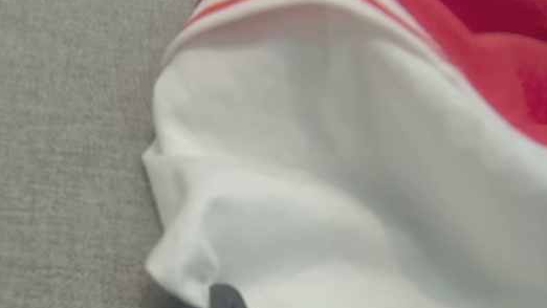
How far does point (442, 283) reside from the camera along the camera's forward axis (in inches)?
4.33

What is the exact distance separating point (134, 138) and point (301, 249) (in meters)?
0.048

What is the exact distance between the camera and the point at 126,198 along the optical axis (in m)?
0.109

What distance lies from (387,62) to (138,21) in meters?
0.083

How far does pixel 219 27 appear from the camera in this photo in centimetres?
11.2

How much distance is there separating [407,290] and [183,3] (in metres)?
0.111

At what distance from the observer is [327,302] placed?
10.4cm

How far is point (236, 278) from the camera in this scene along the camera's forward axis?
0.101m

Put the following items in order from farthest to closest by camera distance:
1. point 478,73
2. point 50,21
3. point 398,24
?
point 50,21
point 478,73
point 398,24

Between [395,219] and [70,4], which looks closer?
[395,219]

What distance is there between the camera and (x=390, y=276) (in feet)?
0.361

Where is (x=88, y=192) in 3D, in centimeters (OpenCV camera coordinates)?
(-3.9, 0.8, 10.7)

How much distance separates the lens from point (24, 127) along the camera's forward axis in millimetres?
114

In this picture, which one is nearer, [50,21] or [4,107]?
[4,107]

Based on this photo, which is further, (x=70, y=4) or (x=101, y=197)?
(x=70, y=4)

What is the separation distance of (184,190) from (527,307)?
7.3cm

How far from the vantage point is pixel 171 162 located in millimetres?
108

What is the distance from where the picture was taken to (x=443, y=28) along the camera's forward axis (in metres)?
0.122

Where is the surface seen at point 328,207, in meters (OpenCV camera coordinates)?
(0.011, 0.011, 0.108)

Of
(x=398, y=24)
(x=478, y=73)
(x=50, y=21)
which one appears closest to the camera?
(x=398, y=24)

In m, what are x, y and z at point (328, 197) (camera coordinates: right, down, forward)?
(0.011, 0.009, 0.109)

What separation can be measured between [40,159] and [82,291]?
0.111 feet
